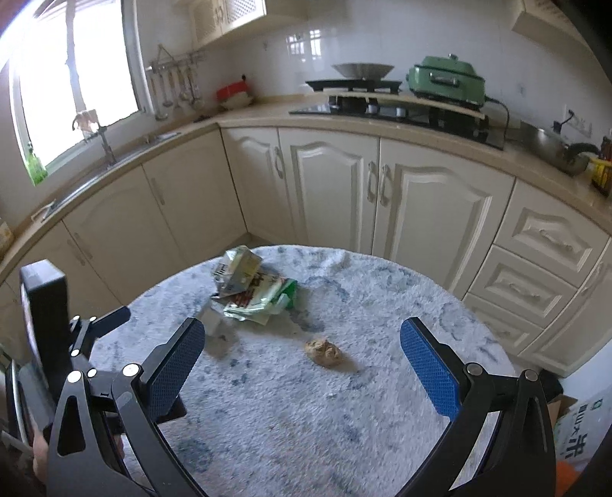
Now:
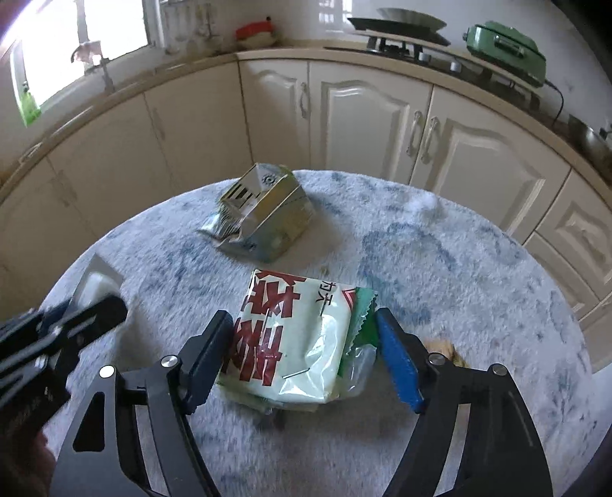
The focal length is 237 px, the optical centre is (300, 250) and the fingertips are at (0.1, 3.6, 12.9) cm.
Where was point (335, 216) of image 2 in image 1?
[276, 277]
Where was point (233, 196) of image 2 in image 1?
[218, 270]
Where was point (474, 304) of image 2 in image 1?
[358, 319]
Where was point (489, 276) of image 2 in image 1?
[375, 301]
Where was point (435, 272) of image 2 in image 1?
[332, 303]
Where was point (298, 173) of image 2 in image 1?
[257, 250]
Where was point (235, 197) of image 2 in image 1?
[219, 270]
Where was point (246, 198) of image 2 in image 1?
[224, 268]
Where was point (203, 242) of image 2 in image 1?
[206, 297]
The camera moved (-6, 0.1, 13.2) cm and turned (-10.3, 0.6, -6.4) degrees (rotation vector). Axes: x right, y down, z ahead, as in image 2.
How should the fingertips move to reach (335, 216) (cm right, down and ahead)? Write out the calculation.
Same point in image 1: (276, 277)
Lens distortion: small
Corrected for the turn = (276, 277) rotated by (10.3, -0.6, 6.4) degrees = (273, 231)
Parallax in x = 273 - 335 = -62 px
Pixels from centre = 273 - 300 = -27 px
Depth = (focal length * move right - pixels from centre * move ahead) / parallax = (237 * (-6) - (-27) * 13.2) / (-62) = (-1422 - (-356.4)) / (-62) = -1065.6 / (-62) = 17.2 cm
Right of the camera = (x - centre x) * depth / focal length = (335 - 300) * 17.2 / 237 = 2.5 cm
Down from the camera = (y - centre y) * depth / focal length = (216 - 250) * 17.2 / 237 = -2.5 cm
Offset = (right, down, depth) - fingertips = (2.5, -2.5, 17.2) - (0.1, 3.6, 12.9) = (2.4, -6.1, 4.3) cm
Would closing now pinch that exact spot? no
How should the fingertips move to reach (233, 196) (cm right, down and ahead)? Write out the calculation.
Same point in image 1: (218, 270)
Lens distortion: too large to triangulate
Estimated depth ≈ 15.0 cm
Right of the camera ≈ -4.4 cm
Down from the camera ≈ -3.6 cm
Offset = (right, down, depth) - fingertips = (-4.4, -3.6, 15.0) - (0.1, 3.6, 12.9) = (-4.5, -7.2, 2.1) cm
Would closing now pinch that exact spot? no
